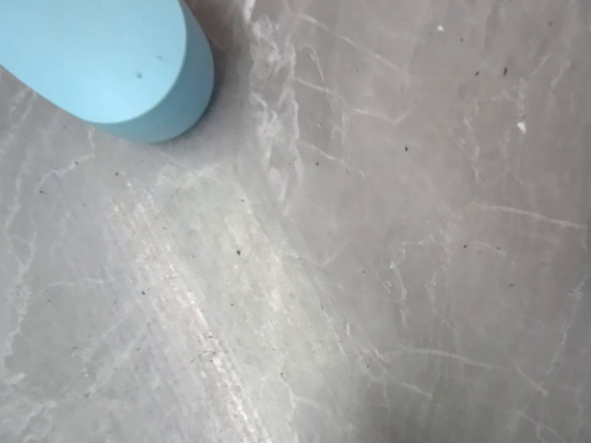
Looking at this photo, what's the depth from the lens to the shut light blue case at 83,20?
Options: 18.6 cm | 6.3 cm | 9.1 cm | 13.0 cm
13.0 cm
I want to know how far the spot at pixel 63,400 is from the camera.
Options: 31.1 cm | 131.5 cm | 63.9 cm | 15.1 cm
15.1 cm
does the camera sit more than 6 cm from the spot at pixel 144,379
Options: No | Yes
Yes
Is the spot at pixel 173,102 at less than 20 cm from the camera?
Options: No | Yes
Yes
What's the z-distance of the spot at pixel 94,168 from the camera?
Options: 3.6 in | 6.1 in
6.1 in
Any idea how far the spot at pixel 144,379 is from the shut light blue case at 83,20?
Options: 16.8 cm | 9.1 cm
9.1 cm
